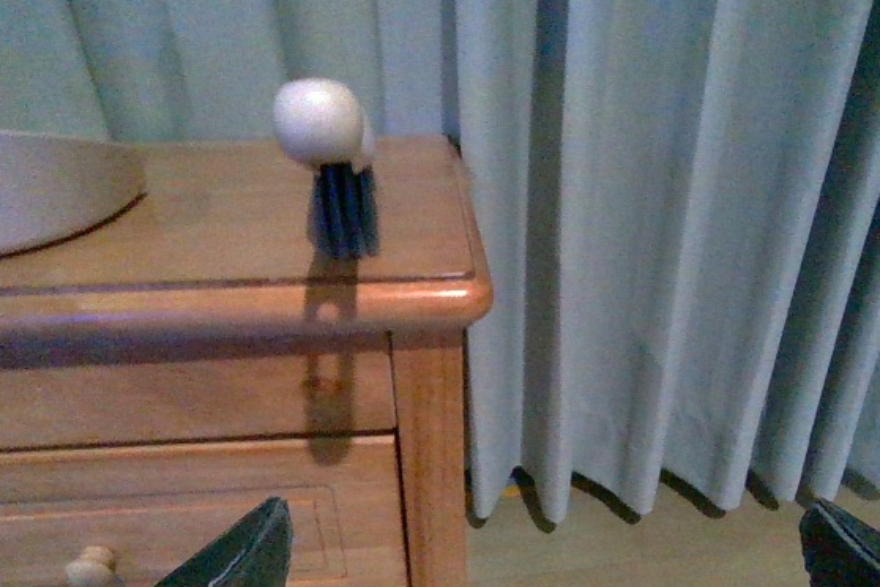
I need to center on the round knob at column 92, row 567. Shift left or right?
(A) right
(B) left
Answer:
B
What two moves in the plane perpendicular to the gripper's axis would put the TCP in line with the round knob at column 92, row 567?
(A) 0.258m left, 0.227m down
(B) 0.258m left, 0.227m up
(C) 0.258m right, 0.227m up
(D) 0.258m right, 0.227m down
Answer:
A
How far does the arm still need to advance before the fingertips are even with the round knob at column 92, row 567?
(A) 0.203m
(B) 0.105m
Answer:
A
